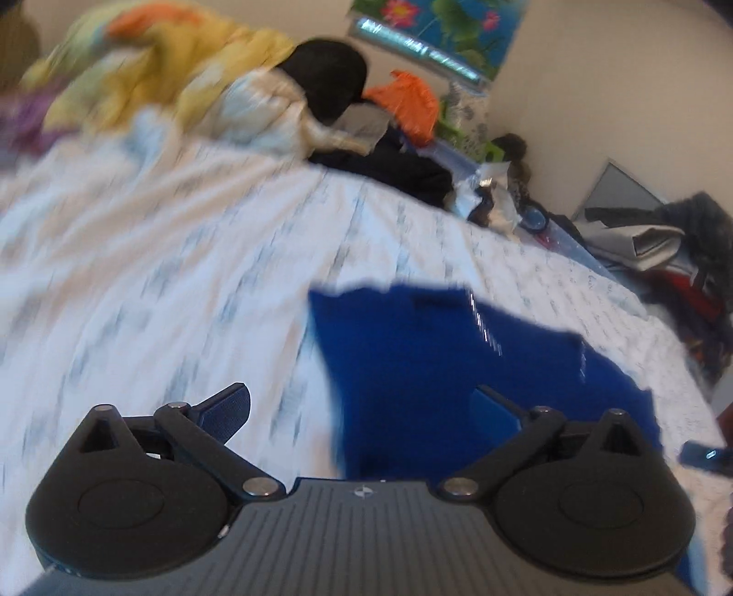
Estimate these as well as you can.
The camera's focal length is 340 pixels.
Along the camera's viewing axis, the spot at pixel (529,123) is 236.3 centimeters out.
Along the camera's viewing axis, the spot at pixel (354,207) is 47.2 centimeters out.
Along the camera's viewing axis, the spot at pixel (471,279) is 43.5 centimeters out.
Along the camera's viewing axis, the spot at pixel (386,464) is 19.1 centimeters out.
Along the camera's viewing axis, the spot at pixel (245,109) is 50.0 centimeters out.
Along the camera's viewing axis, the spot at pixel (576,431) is 7.9 centimeters out.
